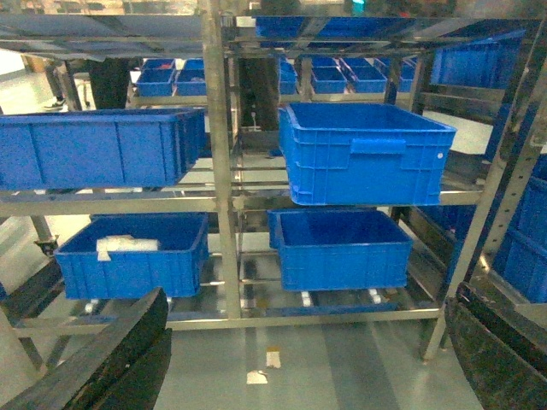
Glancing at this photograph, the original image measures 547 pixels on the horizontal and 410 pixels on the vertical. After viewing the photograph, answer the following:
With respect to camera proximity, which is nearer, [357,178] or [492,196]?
[357,178]

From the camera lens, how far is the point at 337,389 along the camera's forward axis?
1.11 meters

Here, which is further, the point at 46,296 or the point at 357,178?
the point at 46,296

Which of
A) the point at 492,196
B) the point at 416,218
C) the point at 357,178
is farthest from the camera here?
the point at 416,218

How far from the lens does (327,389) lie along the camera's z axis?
111.2 cm

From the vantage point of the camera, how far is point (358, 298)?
1288mm

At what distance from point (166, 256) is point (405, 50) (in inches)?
40.21

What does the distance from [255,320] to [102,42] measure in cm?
87.3

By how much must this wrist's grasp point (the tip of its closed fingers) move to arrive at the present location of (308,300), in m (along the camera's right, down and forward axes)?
(0.076, 0.251, 0.992)

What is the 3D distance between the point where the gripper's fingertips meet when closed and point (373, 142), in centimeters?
59.3

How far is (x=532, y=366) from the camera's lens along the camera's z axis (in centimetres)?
7.2

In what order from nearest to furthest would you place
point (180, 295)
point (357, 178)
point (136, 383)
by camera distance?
point (136, 383), point (357, 178), point (180, 295)

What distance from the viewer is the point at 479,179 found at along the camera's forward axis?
0.88 m

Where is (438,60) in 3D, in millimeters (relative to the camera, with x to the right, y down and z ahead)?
(636, -628, 1406)

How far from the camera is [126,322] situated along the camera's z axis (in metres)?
0.08

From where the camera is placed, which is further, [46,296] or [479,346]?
[46,296]

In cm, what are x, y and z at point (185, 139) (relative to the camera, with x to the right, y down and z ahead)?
(-25.5, -19.7, 91.9)

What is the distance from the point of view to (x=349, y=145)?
0.66 m

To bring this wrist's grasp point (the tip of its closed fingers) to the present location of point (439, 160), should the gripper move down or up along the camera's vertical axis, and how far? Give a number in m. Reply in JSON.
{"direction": "up", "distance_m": 0.130}

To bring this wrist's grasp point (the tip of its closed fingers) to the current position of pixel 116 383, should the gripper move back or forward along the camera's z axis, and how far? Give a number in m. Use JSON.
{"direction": "back", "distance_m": 0.024}

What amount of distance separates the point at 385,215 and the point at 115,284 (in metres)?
0.96

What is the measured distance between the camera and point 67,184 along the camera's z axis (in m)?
0.83

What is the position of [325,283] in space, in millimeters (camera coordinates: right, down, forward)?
(140, 226, 1122)

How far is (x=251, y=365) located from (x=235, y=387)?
96mm

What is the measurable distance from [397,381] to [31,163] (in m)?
1.23

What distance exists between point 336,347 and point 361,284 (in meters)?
0.29

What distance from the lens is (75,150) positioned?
0.80 metres
